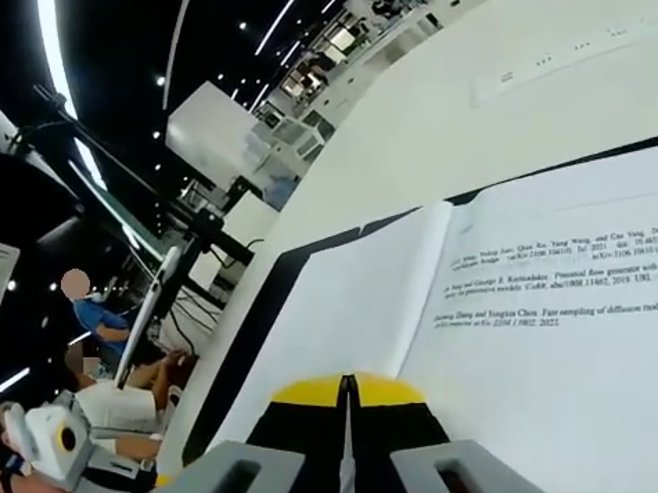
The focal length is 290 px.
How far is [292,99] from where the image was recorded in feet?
16.114

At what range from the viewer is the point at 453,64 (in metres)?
0.342

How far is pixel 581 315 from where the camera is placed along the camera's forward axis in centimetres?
6.6

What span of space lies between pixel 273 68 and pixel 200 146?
2.309m

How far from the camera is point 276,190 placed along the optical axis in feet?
12.937

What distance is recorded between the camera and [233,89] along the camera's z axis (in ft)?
16.155

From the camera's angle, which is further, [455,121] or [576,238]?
[455,121]

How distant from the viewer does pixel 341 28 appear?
4392 mm

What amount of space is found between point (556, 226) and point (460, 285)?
0.050 meters

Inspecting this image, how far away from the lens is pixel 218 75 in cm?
443.7

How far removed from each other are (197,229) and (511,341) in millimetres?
570

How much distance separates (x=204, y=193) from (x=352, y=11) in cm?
440.1

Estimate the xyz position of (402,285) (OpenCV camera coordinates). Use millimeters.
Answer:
(40, 21, 154)

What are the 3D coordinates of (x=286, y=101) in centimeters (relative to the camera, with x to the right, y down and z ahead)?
(-81.3, -266.8, 490.9)

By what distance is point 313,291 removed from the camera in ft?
0.820

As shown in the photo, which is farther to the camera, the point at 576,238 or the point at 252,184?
the point at 252,184
